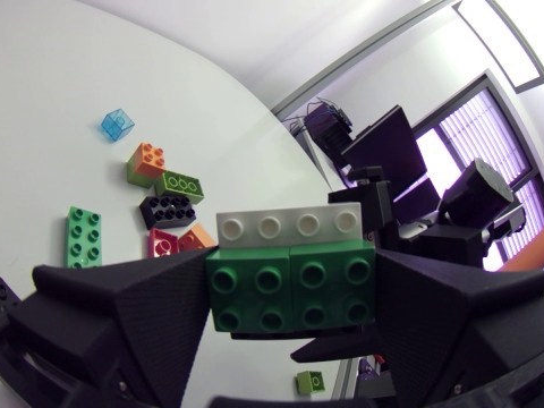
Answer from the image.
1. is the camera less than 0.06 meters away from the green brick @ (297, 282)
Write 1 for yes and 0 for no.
0
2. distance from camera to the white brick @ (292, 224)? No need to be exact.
The range from the camera to the white brick @ (292, 224) is 11 centimeters.
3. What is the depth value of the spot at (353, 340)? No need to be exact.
The spot at (353, 340) appears at a camera distance of 16 centimeters.
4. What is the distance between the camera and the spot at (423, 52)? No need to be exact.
The z-distance from the camera to the spot at (423, 52) is 176 centimeters.
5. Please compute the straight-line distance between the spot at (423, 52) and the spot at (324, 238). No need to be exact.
Measured point to point, the spot at (423, 52) and the spot at (324, 238) are 254 centimeters apart.
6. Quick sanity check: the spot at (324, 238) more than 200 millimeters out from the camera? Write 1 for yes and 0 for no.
0
